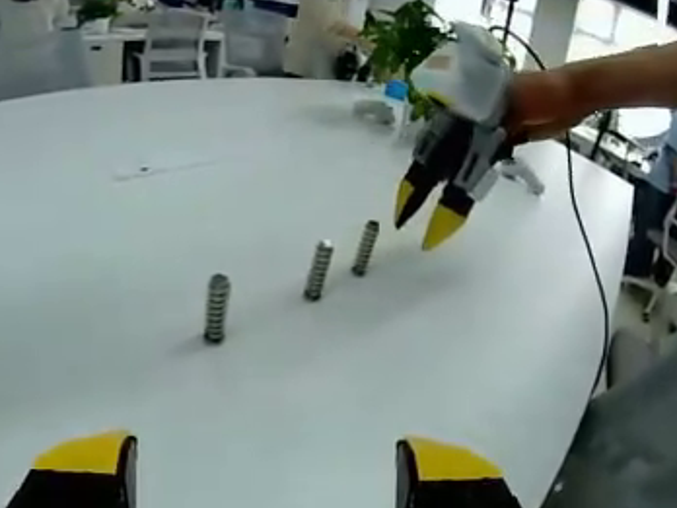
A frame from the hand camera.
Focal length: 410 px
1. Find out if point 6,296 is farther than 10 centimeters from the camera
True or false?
True
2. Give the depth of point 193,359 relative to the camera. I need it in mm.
279 millimeters
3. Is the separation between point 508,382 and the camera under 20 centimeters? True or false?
False
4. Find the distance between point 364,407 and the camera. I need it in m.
0.281 meters
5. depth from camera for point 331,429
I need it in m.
0.259 meters
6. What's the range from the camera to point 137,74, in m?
2.684 meters
